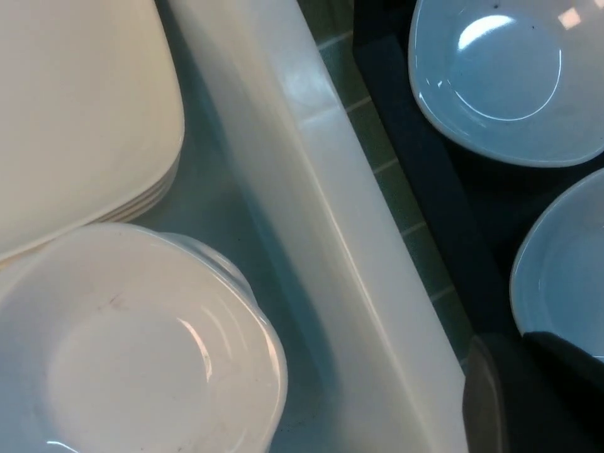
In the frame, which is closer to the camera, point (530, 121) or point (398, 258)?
point (398, 258)

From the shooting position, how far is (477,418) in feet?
0.357

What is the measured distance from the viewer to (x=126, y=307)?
0.810ft

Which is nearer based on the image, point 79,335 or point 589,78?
point 79,335

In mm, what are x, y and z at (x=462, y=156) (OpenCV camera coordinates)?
(92, -40, 329)

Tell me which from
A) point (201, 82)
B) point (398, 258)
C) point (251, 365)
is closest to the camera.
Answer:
point (398, 258)

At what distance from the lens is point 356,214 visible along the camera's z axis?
0.178 m

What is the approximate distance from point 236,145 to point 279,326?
0.335ft

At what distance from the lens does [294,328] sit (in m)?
0.314

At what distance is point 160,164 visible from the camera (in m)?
0.269

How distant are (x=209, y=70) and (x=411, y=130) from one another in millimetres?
114

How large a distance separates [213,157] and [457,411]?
19.7 centimetres

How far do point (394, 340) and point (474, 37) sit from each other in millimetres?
226

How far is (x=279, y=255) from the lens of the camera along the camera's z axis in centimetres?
30.3

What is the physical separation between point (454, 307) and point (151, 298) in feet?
0.559

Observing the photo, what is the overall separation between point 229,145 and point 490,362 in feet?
0.740

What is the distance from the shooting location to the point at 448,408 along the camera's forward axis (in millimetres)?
175

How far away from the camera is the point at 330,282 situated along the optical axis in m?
0.213

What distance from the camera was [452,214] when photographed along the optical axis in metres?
0.309

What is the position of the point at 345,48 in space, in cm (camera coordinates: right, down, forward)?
(2.5, -10.4, 33.3)

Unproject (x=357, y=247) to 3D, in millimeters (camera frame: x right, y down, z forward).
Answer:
(17, 7, 178)

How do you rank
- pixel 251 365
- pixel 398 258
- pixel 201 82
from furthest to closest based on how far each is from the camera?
pixel 201 82
pixel 251 365
pixel 398 258
